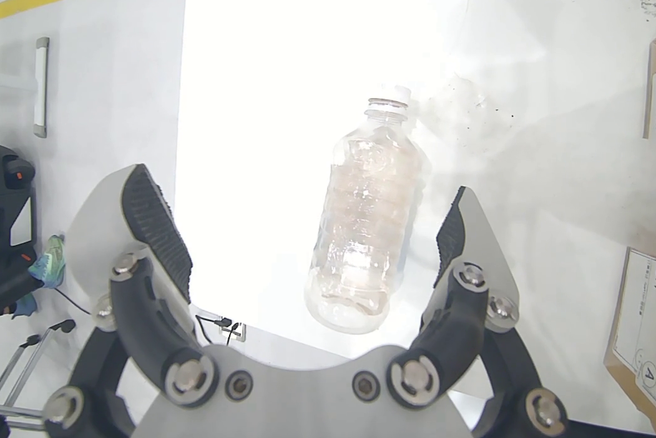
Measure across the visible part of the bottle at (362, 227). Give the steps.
Real span: about 18.0 cm
Edges: (341, 331), (392, 88)
Apparent span = sqrt((392 - 341)^2 + (331 - 88)^2) = 248 px
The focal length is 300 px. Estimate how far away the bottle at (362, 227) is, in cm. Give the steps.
Depth = focal length * real span / apparent span = 300 * 18.0 / 248 = 21.8 cm
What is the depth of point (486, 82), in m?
0.225
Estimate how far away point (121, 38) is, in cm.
118.8
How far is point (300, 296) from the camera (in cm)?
29.0
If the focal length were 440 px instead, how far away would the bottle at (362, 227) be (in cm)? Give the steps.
Depth = focal length * real span / apparent span = 440 * 18.0 / 248 = 31.9 cm
